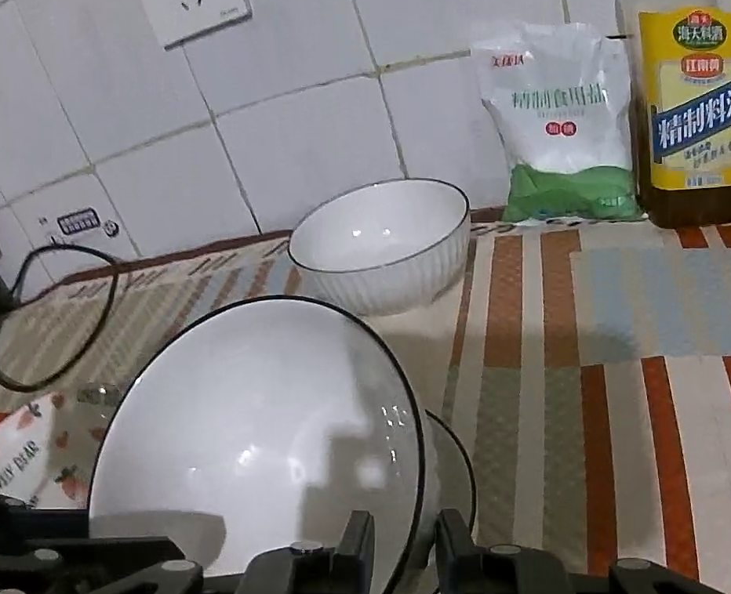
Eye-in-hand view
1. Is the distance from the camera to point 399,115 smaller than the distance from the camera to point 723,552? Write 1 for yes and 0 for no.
0
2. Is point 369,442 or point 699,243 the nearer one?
Point 369,442
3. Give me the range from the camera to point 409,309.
0.377 metres
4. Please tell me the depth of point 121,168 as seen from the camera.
0.541 metres
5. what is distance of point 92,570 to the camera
0.138 metres
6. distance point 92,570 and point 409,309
0.271 metres
